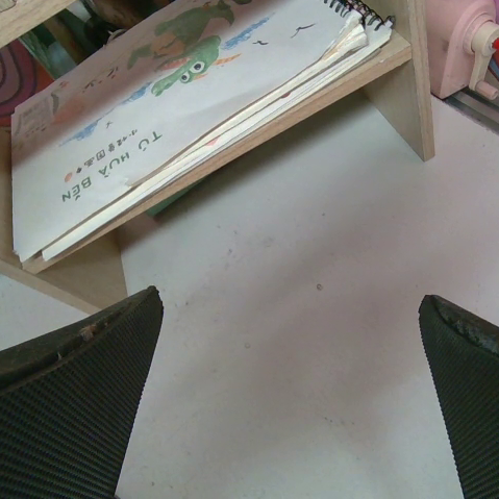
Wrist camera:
The spiral notebook located at x=206, y=71 - right of the hand or not? no
how far is the spiral notebook located at x=206, y=71 in front of gripper along the direction its pointing
I need it in cm. Answer in a sentence. The forward offset of the spiral notebook located at x=206, y=71 from the gripper's fingertips along the gripper's pointing direction is 20.9 cm.
